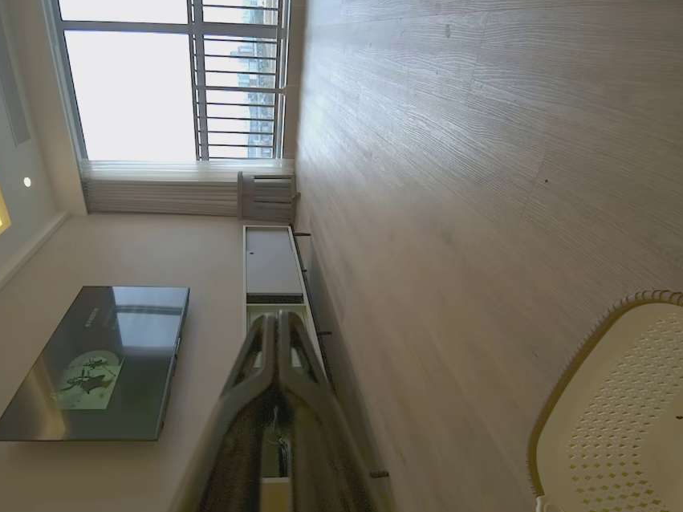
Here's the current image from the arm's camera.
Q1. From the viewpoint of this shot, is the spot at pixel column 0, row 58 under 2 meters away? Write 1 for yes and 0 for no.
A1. 0

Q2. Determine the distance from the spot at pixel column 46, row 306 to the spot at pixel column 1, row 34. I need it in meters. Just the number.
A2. 2.56

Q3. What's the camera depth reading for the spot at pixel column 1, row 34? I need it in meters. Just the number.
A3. 3.01

